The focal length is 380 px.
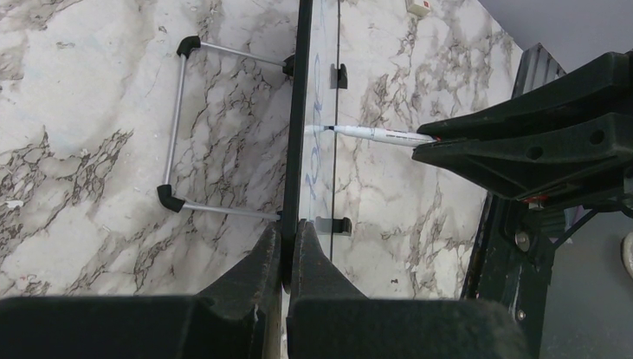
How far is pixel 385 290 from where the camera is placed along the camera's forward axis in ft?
1.247

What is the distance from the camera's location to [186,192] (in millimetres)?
303

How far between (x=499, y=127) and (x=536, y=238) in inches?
14.20

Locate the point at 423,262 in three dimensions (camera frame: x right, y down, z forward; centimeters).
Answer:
(11.7, 9.1, 41.5)

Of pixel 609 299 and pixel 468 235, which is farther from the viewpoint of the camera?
pixel 609 299

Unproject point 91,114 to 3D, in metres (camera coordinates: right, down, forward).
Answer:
(-0.172, -0.050, 0.282)

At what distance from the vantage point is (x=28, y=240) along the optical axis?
0.792 feet

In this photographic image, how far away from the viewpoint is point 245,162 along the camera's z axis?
0.336m

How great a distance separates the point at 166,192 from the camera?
0.292 m

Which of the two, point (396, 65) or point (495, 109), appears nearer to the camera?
point (495, 109)

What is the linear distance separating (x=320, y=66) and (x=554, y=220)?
0.490m

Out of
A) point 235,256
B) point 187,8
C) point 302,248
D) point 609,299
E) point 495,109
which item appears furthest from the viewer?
point 609,299

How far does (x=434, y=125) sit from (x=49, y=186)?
272 millimetres

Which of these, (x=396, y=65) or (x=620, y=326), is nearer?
(x=396, y=65)

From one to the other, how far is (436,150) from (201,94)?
0.206m

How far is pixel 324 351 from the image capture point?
0.104 ft

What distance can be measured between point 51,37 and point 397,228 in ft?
1.168

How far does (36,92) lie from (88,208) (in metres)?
0.093

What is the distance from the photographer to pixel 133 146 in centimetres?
29.1

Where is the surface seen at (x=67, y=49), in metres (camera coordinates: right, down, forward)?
(-0.193, -0.100, 0.285)

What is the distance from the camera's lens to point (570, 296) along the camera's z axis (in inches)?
21.17

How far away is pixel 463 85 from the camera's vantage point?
0.548 m

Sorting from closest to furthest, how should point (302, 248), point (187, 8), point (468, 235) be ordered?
1. point (302, 248)
2. point (187, 8)
3. point (468, 235)
